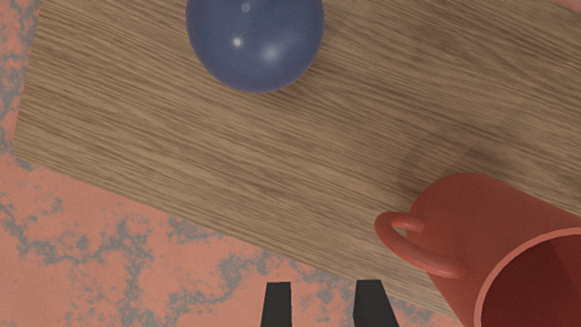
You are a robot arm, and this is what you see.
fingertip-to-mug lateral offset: Right 81 millimetres
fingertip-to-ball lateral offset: Left 25 millimetres
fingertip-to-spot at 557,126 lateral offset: Right 171 millimetres
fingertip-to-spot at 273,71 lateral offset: Left 17 millimetres
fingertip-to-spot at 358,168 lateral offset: Right 39 millimetres
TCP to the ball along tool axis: 87 millimetres
